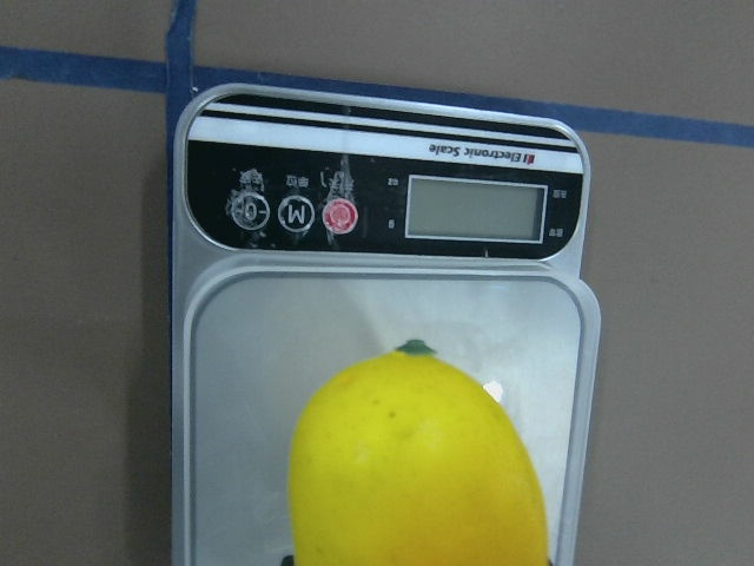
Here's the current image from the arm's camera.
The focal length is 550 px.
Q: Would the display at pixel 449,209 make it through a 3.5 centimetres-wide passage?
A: yes
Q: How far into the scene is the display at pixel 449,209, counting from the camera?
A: 19.4 centimetres
